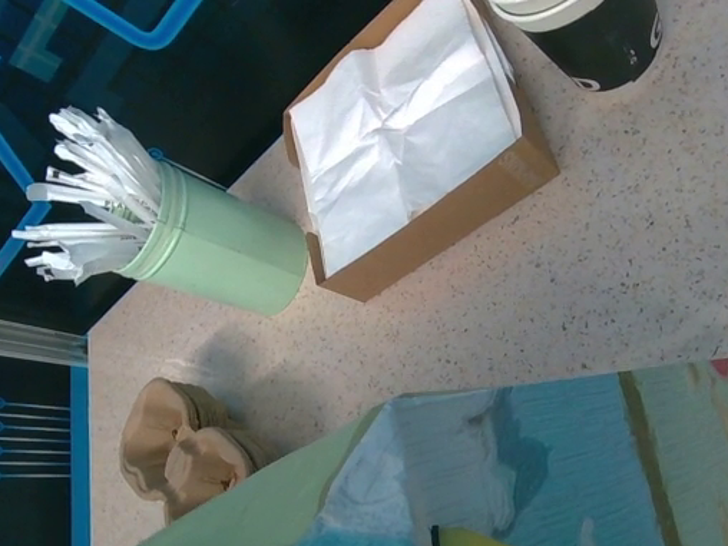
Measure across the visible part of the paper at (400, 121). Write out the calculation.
True span ≈ 20.9 cm
Endpoints: (305, 190), (499, 52)
Apparent span = √((499 - 305)² + (190 - 52)²) = 238 px
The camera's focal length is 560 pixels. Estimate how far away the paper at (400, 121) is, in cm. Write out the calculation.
Distance = focal length · true span / apparent span = 560 · 20.9 / 238 = 49.2 cm
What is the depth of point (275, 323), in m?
0.588
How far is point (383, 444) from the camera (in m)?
0.085
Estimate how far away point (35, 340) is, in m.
0.870
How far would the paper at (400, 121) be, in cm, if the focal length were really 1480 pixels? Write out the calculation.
Distance = focal length · true span / apparent span = 1480 · 20.9 / 238 = 130.0 cm
